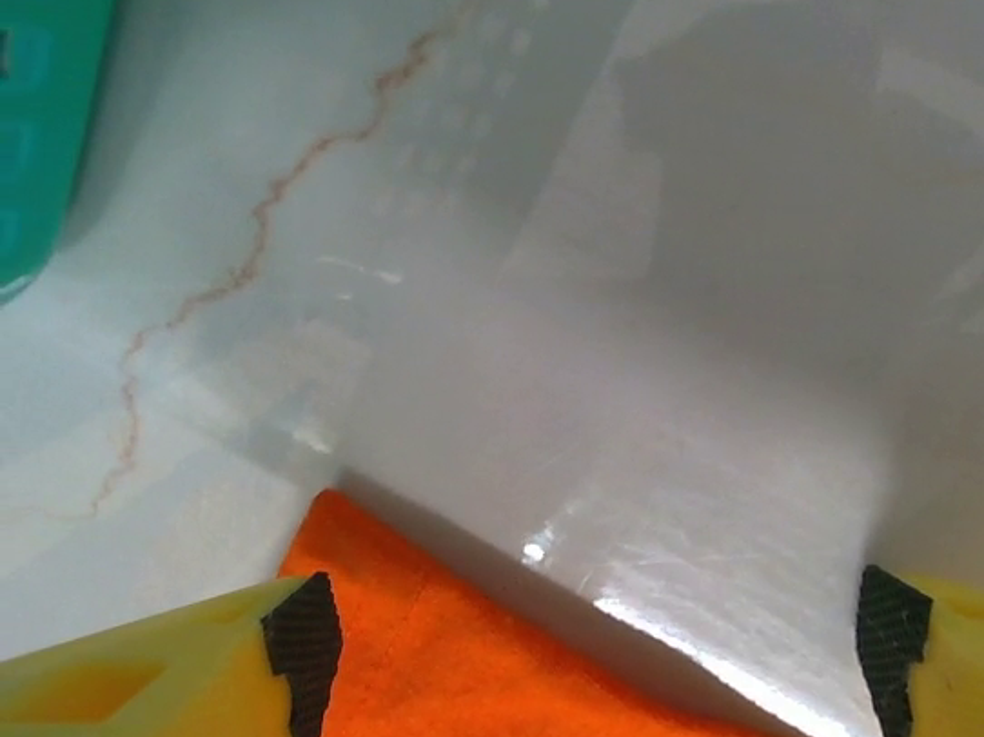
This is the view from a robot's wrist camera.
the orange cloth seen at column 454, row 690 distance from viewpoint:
4 inches.
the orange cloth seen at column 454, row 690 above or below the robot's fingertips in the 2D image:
Below.
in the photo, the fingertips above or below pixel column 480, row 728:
Above.
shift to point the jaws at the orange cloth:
Left: 1 inch / down: 1 inch.
